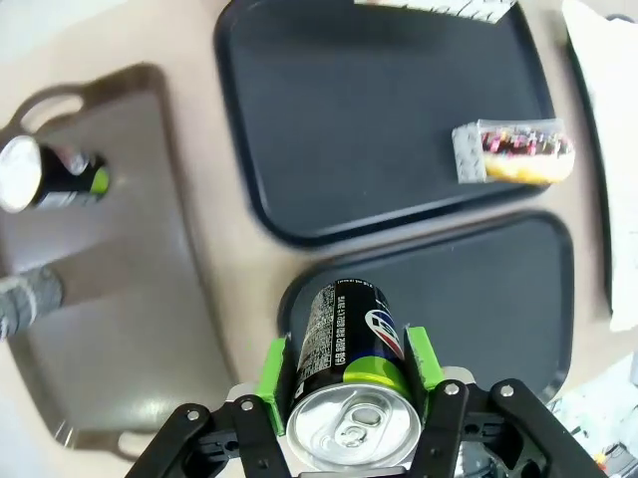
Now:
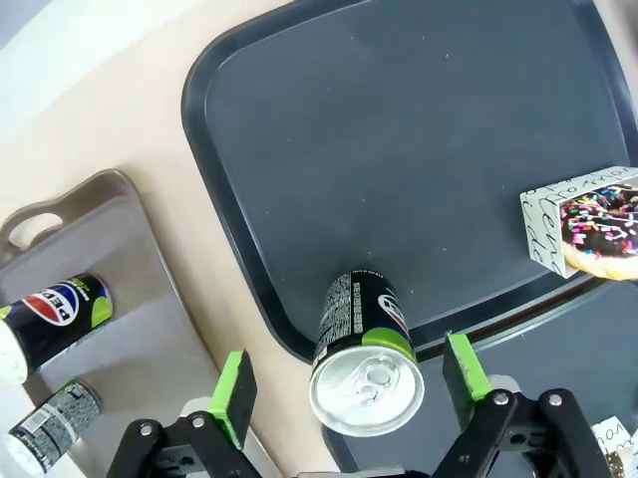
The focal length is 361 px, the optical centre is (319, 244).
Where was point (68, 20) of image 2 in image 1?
out of view
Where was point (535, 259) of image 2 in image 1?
[463, 180]
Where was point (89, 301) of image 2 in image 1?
[93, 168]
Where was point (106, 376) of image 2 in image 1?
[78, 261]
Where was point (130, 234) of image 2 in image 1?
[142, 122]
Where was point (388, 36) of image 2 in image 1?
[369, 11]
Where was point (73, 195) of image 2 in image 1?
[101, 83]
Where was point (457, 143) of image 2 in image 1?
[407, 88]
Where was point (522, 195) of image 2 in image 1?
[454, 131]
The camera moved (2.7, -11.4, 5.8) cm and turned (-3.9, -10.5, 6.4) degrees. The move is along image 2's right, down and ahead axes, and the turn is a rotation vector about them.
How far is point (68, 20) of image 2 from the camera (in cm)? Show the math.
In image 1: out of view, so can't triangulate
Depth by eye ≈ 23.1 cm
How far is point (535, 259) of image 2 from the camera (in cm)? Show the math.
In image 1: (463, 180)
Lens distortion: too large to triangulate
Depth by eye ≈ 23.8 cm
